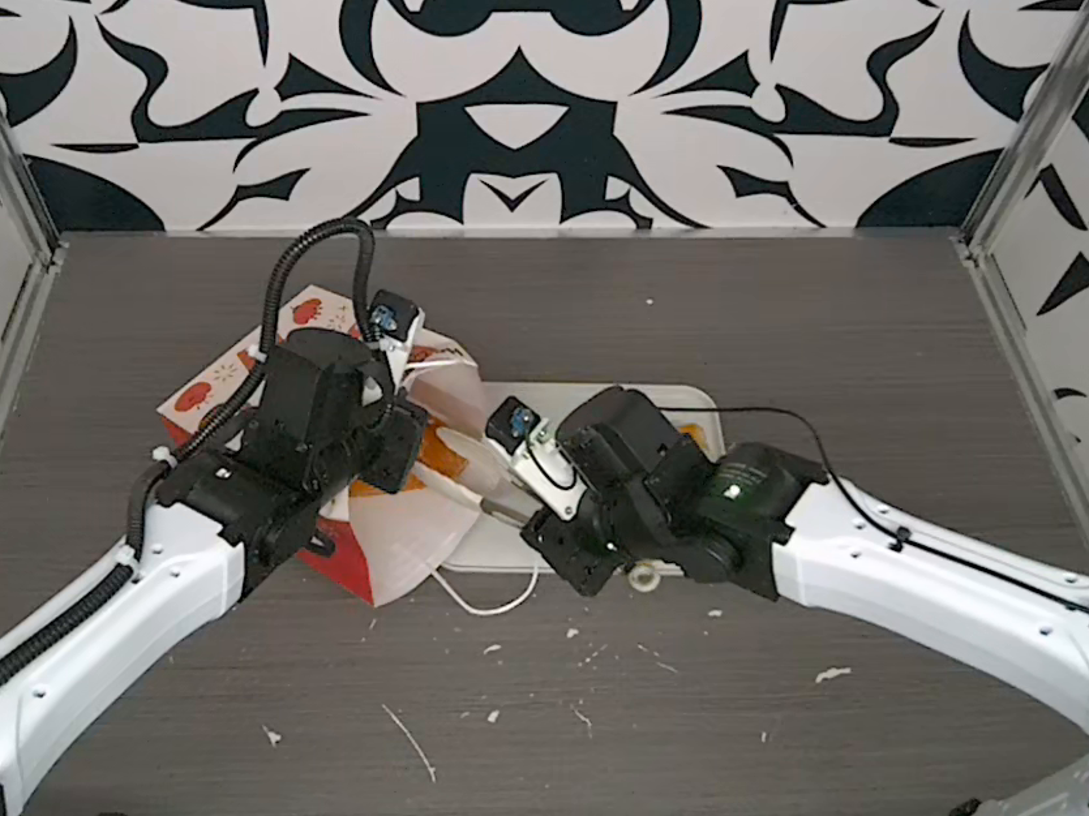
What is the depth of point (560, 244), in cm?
129.4
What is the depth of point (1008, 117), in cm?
115.4
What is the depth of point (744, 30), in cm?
106.8
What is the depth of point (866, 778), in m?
0.83
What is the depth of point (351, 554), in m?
0.81
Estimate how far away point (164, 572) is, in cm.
52.8
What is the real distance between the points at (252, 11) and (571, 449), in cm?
65.4
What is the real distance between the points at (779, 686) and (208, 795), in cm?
50.5
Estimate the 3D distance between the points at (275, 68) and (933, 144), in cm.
76.7
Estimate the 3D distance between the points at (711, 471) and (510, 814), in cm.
37.5
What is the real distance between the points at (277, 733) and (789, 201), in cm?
86.4
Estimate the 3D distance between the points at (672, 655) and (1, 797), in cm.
60.7
